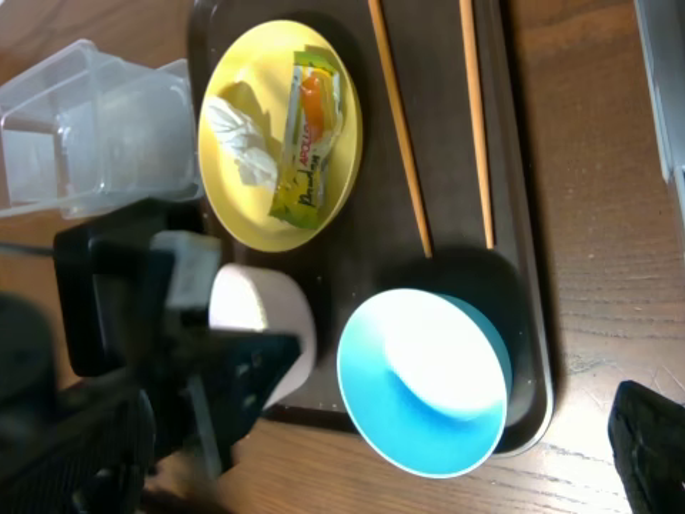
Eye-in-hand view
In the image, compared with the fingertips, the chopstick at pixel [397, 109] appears higher.
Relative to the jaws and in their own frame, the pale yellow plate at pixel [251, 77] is 11 cm to the left, 4 cm up and 35 cm forward.
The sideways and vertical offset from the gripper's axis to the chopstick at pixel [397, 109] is 2 cm to the right and 3 cm up.
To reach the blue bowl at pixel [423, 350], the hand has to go right.
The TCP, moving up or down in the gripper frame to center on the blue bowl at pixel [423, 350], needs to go 13 cm down.
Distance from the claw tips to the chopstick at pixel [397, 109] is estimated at 27 cm.
